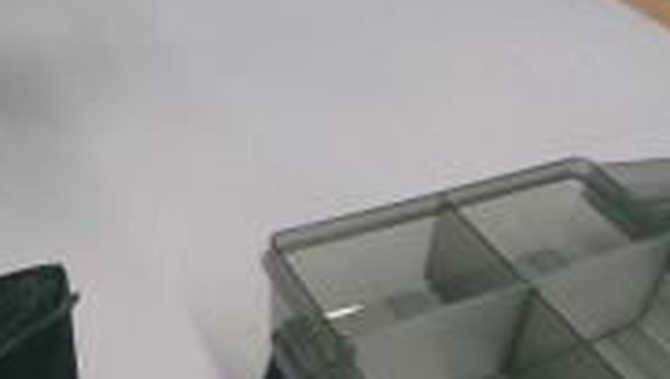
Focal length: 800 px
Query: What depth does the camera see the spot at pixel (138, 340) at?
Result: 26.0 cm
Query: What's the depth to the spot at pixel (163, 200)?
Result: 32.2 cm
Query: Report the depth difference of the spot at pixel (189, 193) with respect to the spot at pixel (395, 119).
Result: -6.2 cm
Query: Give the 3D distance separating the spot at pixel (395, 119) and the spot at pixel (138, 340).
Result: 18.0 cm
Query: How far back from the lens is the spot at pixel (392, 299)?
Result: 28.3 cm
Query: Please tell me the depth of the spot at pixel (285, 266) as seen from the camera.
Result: 23.3 cm
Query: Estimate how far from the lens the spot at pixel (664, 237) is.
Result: 25.9 cm
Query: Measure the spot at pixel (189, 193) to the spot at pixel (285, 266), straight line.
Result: 10.7 cm
